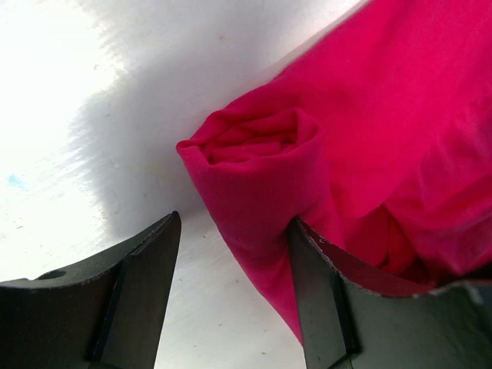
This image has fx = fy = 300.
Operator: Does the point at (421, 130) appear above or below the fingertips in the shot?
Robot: In the shot, the point at (421, 130) is above the fingertips.
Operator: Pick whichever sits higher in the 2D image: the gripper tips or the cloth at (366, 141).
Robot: In the 2D image, the cloth at (366, 141) appears higher than the gripper tips.
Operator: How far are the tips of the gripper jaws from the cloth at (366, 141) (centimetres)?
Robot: The cloth is 8.1 cm away.
